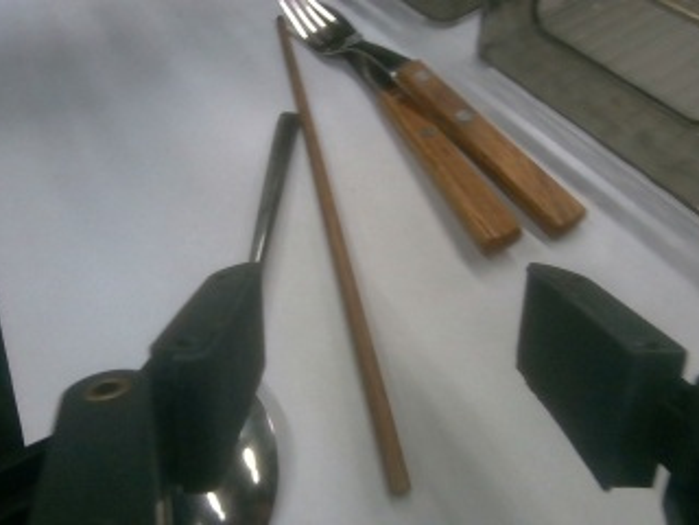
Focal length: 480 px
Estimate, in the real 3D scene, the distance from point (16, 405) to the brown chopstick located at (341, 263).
12.2 centimeters

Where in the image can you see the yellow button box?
There isn't a yellow button box in this view.

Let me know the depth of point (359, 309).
16.6 centimeters

